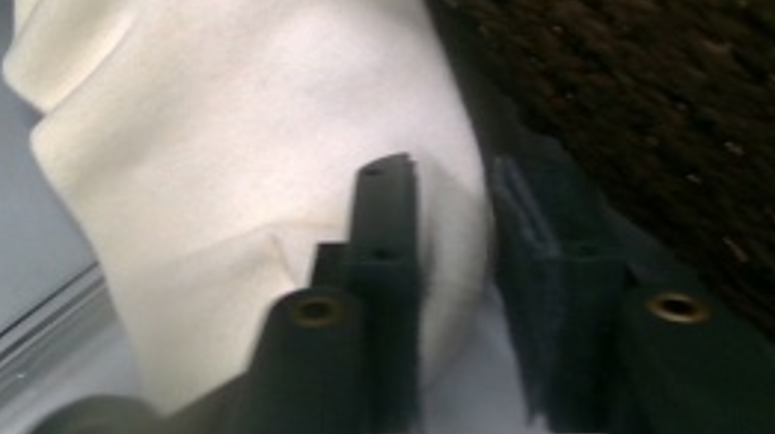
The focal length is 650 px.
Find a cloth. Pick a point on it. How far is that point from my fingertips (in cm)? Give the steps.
Where the fingertips would meet: at (450, 206), depth ~ 11.2 cm
Cloth: at (227, 66), depth ~ 11.4 cm
Forward = object depth - fingertip depth = 11.4 - 11.2 = 0.2 cm
Right of the fingertips ~ -3.9 cm
Down from the fingertips ~ -2.4 cm
Straight-line distance = sqrt(forward**2 + right**2 + down**2) = sqrt(0.2**2 + (-3.9)**2 + (-2.4)**2) = 4.6 cm
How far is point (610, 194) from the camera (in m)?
0.138
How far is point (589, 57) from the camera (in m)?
0.122
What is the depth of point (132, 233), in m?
0.114
